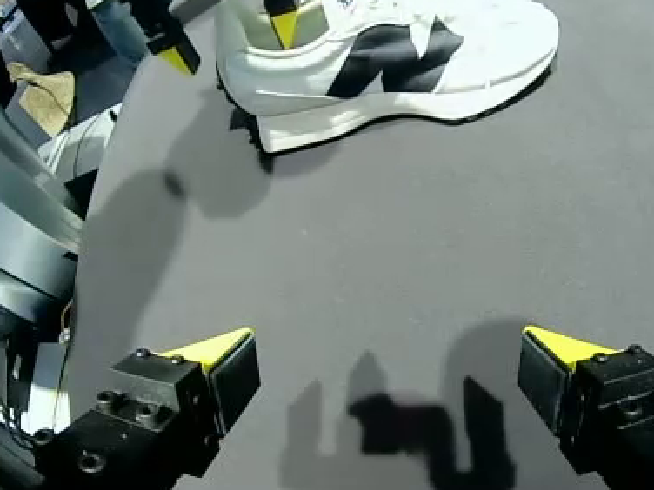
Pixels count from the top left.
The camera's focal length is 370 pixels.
the spot at pixel <364, 209> depth (from camera) - 26.0 centimeters
camera-to-whole shoe at <381, 47> distance - 22.1 centimeters
depth to the spot at pixel <392, 339> - 21.9 centimeters
measured depth of the spot at pixel <402, 440> - 19.2 centimeters
straight-line distance the whole shoe at <381, 47> to the spot at pixel <574, 370> - 22.3 centimeters
shallower of the spot at pixel <574, 370> and the spot at pixel <232, 318> - the spot at pixel <574, 370>
the spot at pixel <362, 463> z distance from camera - 19.3 centimeters
the spot at pixel <192, 65> z distance from camera - 25.9 centimeters
